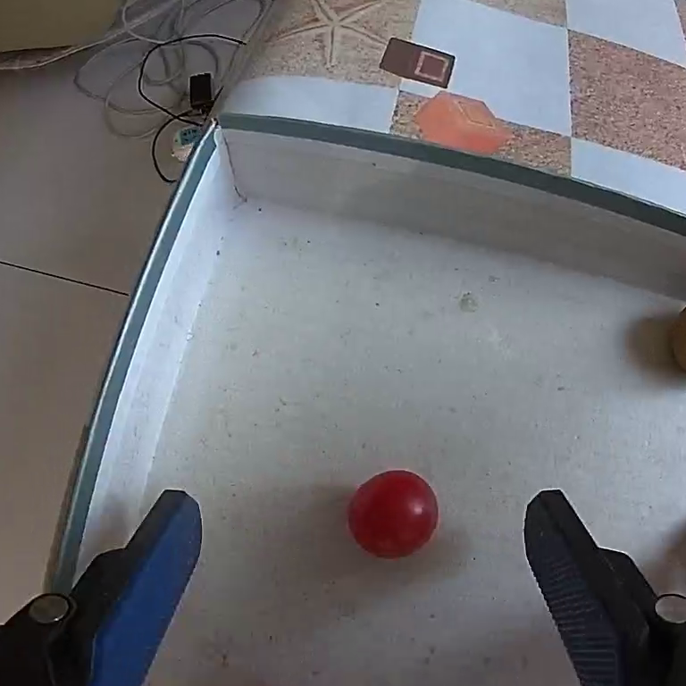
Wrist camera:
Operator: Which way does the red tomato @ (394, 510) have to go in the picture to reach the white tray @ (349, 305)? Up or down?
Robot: Up
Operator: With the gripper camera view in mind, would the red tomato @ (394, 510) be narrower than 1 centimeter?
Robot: No
